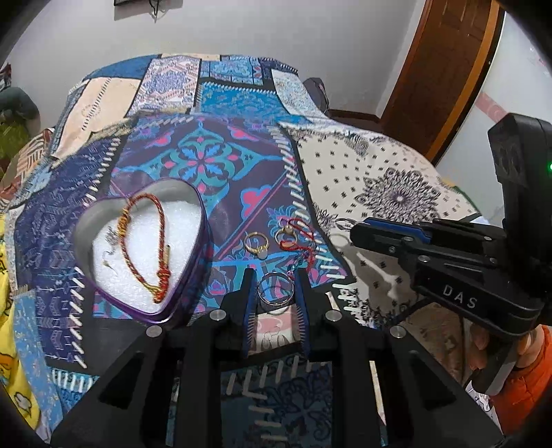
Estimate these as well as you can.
What's the distance from my viewpoint to the surface at 358,81? [m] Answer in a sentence.
=> In camera coordinates, the surface at 358,81 has a depth of 1.48 m.
Can you tell how far the surface at 430,221 is from the camera? [m] Answer in a sentence.
=> Seen from the camera, the surface at 430,221 lies at a depth of 0.18 m.
Is the surface at 322,93 less than 0.54 m out from the lens? Yes or no?
=> No
I want to know how far the surface at 422,137 is from the surface at 430,221. [m] Answer in a sentence.
=> Going straight from the surface at 422,137 to the surface at 430,221 covers 1.79 m.
From the camera, how far is the surface at 414,110? [m] Answer in a sentence.
=> From the viewpoint of this photo, the surface at 414,110 is 1.40 m away.
Let me know the depth of the surface at 422,137. [m] Answer in a sentence.
=> From the look of it, the surface at 422,137 is 1.40 m from the camera.
Check which of the surface at 111,306 and the surface at 194,168 is farther from the camera. Answer in a sentence.
=> Measured from the camera, the farther of the surface at 111,306 and the surface at 194,168 is the surface at 194,168.
